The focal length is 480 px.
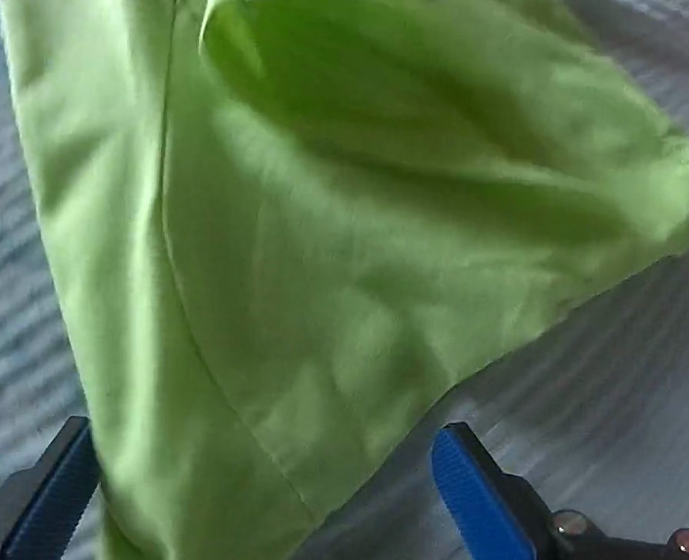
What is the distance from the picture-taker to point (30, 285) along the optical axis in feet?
0.388

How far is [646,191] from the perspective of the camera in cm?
11.7

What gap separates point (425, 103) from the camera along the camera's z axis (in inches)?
4.66

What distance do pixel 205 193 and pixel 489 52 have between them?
0.276 feet

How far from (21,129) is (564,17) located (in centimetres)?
18.0

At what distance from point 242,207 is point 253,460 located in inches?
2.27

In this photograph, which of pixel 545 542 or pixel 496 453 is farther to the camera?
pixel 496 453

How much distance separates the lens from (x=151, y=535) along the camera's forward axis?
0.280 feet

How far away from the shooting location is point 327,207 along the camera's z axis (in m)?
0.110

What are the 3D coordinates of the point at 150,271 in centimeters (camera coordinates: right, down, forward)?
(-4.1, -0.2, 9.6)

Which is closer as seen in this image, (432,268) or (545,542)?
(545,542)

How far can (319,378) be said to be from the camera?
106mm

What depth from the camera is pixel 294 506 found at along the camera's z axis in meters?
0.099

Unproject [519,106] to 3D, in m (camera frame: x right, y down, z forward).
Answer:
(0.050, -0.047, 0.120)

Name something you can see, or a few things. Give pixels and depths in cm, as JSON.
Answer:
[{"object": "green garment", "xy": [264, 160], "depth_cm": 10.9}]

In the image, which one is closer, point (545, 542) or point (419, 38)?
point (545, 542)

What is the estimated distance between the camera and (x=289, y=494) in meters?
0.099

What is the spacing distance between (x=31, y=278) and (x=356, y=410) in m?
0.101
